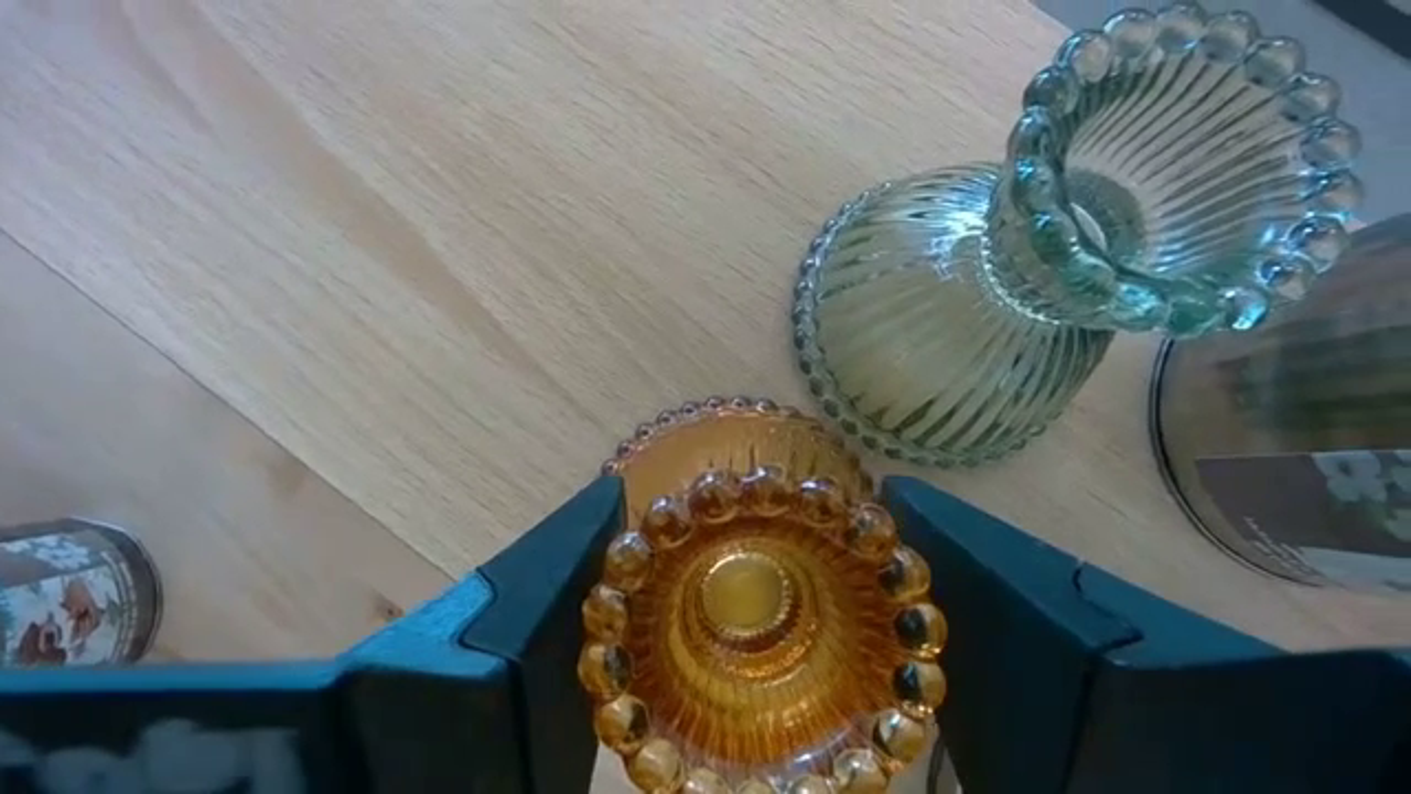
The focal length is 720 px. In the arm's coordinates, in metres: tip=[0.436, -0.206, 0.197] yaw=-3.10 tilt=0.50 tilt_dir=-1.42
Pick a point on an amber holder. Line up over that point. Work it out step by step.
Amber holder: pixel (763, 629)
Spot straight below the gripper: (770, 515)
Gap right in the picture ≈ -0.001 m
Gap up in the picture ≈ -0.011 m
Picture right, in the arm's axes = (cos(yaw), sin(yaw)) = (cos(-3.10), sin(-3.10)) = (-0.999, -0.042)
Picture up, in the arm's axes = (-sin(yaw), cos(yaw)) = (0.042, -0.999)
Move = gap right × picture right + gap up × picture up = -0.001 × (-0.999, -0.042) + (-0.011) × (0.042, -0.999) = (0.001, 0.011) m
Goal = tip + move = (0.436, -0.206) + (0.001, 0.011) = (0.437, -0.195) m
Distance to move = √(0.001² + 0.011²) = 0.011 m
Lined up before the move (within 0.02 m)? 0.011 < 0.02, so yes
